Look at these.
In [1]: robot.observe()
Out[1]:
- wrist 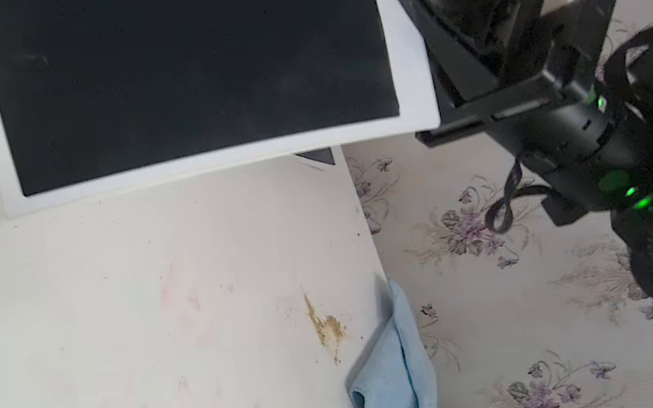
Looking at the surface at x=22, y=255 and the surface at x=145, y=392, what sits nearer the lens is the surface at x=22, y=255.
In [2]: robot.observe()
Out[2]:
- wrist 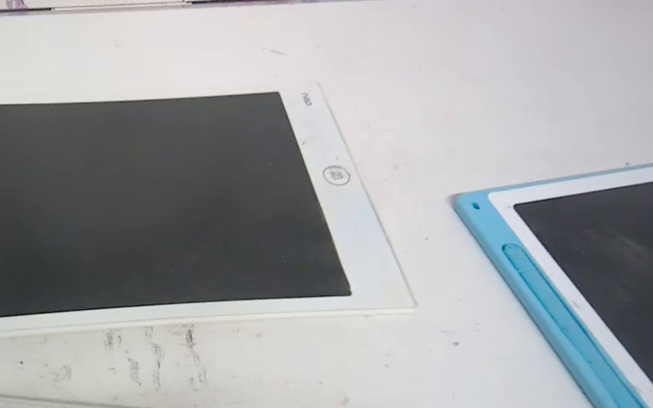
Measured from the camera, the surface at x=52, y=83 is 0.288 meters away.
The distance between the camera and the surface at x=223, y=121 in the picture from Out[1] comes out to 0.252 meters.
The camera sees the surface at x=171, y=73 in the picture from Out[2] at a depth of 0.319 meters.
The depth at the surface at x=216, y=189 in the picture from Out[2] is 0.259 meters.
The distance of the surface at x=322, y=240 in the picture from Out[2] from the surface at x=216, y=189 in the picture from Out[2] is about 0.057 meters.
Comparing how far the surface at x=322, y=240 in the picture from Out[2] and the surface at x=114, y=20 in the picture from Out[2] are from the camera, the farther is the surface at x=114, y=20 in the picture from Out[2].
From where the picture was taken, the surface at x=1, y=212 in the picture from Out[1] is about 0.188 meters away.
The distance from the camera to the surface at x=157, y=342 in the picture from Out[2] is 0.195 meters.
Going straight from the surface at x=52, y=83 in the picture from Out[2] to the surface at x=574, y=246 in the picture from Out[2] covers 0.284 meters.
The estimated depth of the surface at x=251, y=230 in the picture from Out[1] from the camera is 0.532 meters.
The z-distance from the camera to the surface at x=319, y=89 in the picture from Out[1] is 0.288 meters.
